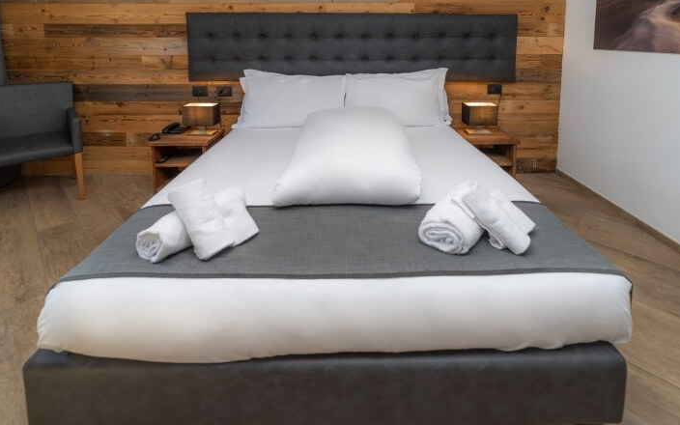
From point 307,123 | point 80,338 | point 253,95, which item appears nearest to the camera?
point 80,338

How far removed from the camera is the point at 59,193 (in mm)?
3959

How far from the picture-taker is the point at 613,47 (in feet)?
11.0

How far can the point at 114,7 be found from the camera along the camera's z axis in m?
3.98

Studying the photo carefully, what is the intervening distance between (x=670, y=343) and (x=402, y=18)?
2.61 meters

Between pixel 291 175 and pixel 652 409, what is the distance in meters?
1.33

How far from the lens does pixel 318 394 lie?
1408mm

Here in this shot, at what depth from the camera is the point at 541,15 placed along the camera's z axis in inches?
157

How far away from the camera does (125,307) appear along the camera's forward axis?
1387 mm

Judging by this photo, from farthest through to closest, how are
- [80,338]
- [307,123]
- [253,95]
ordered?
[253,95]
[307,123]
[80,338]

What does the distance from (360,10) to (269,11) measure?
62 centimetres

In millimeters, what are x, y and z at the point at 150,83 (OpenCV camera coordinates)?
(-1330, -904, 4112)

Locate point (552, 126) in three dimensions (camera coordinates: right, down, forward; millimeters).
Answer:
(1550, -632, 4214)

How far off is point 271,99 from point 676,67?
2147 millimetres

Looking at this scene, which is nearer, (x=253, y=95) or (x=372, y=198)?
(x=372, y=198)

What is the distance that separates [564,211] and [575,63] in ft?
3.72

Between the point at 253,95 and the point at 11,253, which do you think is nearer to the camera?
the point at 11,253

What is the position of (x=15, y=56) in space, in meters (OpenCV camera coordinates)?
(-2.26, -1.09, 4.12)

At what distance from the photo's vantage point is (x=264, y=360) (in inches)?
55.4

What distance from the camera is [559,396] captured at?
1.40 m

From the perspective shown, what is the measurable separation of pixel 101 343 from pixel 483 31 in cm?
327

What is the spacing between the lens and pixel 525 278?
1411 millimetres

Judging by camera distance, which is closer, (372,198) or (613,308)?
(613,308)
